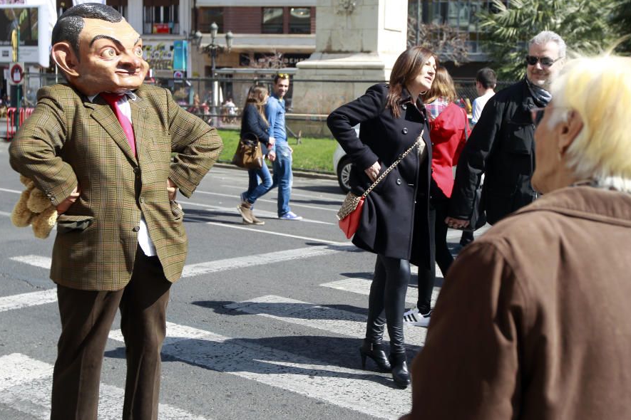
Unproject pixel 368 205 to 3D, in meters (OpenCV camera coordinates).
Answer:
(0.29, -0.03, 4.74)

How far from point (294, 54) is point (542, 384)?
5386 centimetres

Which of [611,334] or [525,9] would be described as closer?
[611,334]

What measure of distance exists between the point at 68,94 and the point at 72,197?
0.41m

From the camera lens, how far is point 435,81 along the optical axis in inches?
207

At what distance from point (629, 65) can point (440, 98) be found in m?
4.06

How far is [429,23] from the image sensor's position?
55915 mm

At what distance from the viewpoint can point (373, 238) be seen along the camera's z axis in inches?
184

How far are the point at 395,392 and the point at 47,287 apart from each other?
137 inches

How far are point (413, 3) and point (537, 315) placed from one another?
6159 centimetres

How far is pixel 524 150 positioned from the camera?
466cm

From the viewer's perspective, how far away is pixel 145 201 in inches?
136

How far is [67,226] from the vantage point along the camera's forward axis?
3346 mm

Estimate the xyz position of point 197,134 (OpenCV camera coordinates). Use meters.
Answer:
(-0.50, -0.32, 3.67)

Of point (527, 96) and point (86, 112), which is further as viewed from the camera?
point (527, 96)

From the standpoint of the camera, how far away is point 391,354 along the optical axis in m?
4.85

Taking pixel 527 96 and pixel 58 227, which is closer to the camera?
pixel 58 227

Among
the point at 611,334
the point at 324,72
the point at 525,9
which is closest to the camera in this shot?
the point at 611,334

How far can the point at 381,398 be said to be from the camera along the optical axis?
14.9 feet

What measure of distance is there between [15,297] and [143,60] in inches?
144

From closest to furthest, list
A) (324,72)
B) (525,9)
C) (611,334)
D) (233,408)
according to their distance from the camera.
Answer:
(611,334)
(233,408)
(324,72)
(525,9)

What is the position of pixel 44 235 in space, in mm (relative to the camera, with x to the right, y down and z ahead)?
(-1079, 101, 3467)

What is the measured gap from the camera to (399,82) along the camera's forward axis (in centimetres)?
476
